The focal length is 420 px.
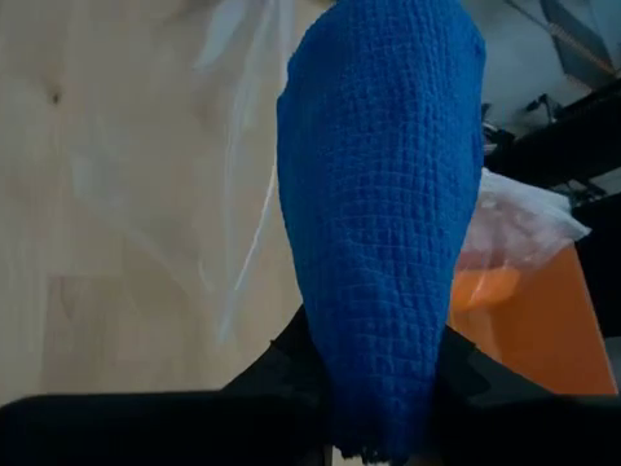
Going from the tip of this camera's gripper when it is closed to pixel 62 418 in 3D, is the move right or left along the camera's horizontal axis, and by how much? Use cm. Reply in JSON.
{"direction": "left", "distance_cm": 3.4}

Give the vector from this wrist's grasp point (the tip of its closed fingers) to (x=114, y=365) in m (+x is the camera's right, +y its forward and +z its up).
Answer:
(-0.143, 0.169, -0.069)

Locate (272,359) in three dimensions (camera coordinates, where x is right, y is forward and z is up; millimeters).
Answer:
(-6, 69, -21)

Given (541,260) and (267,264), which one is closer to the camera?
(267,264)

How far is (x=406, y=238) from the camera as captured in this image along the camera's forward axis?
74mm

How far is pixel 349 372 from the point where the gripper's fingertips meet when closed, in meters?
0.042

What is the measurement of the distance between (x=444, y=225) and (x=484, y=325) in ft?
1.549

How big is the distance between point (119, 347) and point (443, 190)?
0.885 feet

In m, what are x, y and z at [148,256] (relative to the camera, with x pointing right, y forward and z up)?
(-0.120, 0.312, -0.018)

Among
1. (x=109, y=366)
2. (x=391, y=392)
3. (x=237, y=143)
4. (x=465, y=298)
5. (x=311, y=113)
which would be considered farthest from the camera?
(x=465, y=298)

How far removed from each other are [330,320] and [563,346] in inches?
18.85

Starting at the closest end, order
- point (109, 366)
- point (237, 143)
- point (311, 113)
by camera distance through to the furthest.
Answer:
point (311, 113) < point (109, 366) < point (237, 143)

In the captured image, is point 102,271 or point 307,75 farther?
point 102,271

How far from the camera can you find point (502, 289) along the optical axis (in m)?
0.465

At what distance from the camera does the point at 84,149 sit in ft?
1.016

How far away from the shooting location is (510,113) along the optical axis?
2.637 m

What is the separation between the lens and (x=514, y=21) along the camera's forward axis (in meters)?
3.177

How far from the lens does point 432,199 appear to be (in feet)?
0.254

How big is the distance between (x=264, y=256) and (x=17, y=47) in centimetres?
24.0

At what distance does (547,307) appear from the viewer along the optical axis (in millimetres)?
463

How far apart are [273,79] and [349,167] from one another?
1.282ft

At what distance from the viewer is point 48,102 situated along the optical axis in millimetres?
305

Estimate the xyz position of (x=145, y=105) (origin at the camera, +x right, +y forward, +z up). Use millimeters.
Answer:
(-136, 347, 105)

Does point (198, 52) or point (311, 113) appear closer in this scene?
point (311, 113)

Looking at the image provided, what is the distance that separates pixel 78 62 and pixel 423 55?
1.077ft

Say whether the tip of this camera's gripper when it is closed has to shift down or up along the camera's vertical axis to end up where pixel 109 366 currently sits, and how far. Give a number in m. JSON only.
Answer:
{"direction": "down", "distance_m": 0.069}

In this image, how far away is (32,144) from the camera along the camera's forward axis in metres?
0.291
